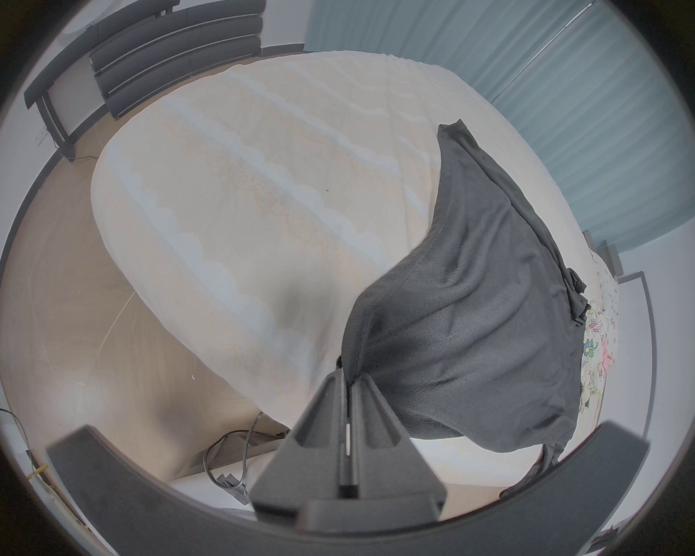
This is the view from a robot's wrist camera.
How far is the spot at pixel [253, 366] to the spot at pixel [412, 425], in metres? About 0.109 metres
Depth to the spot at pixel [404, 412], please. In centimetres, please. About 10.1 centimetres
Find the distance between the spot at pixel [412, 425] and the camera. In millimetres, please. About 104 millimetres
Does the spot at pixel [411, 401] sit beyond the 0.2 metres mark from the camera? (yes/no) No
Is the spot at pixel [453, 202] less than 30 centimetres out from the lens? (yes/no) Yes
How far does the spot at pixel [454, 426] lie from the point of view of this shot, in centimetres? About 10.8 centimetres
